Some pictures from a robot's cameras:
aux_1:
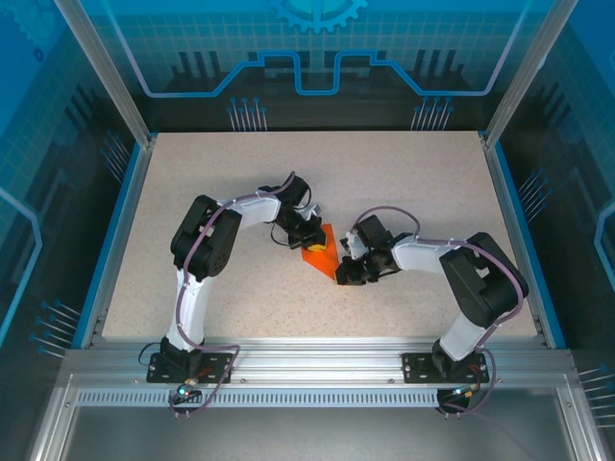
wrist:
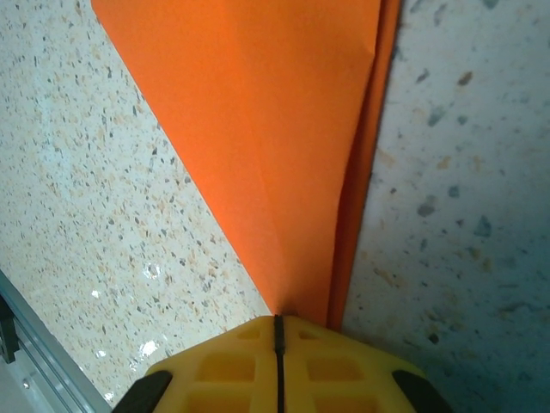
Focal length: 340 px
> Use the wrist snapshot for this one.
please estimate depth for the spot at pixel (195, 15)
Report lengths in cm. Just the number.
7.8
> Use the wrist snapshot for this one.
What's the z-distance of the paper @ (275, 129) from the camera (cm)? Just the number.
7.2
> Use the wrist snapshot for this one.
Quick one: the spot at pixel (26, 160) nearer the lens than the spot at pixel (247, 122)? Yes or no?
no
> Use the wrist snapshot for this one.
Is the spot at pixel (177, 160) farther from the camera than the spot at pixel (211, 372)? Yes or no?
yes
